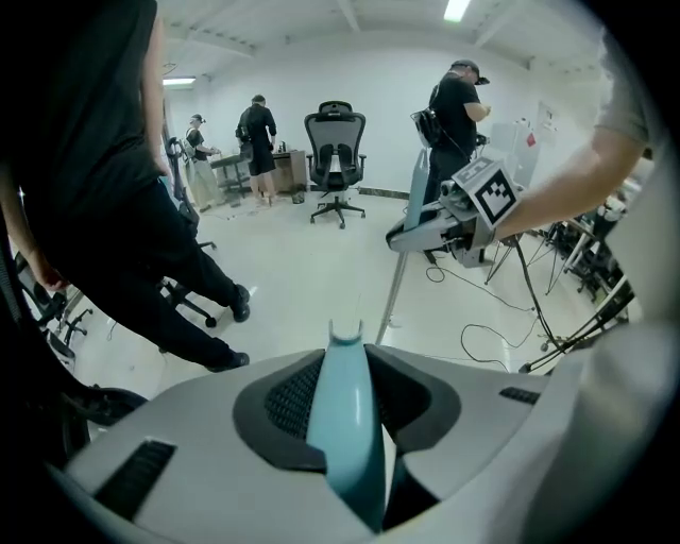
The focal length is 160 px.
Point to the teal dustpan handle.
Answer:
(344,414)

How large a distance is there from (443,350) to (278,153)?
9.959 feet

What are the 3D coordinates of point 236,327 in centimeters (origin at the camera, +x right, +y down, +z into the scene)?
(-61.6, 34.4, 81.0)

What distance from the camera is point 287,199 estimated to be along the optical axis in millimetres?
2469

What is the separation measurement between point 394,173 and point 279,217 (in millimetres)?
1877

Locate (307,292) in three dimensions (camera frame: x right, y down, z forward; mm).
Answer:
(-223, 154, 1022)

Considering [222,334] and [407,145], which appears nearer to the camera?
[222,334]

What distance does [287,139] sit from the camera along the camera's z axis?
2233mm

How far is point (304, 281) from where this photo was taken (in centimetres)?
110.3

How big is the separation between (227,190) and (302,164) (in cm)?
183.8

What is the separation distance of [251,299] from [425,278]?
4.054ft

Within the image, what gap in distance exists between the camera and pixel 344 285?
3.525 ft

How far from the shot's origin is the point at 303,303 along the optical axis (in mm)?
960

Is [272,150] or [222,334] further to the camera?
[272,150]

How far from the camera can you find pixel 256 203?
2.394 m

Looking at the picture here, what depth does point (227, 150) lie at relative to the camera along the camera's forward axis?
2376mm

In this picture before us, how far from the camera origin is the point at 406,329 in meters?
0.820

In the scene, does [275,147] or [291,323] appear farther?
[275,147]
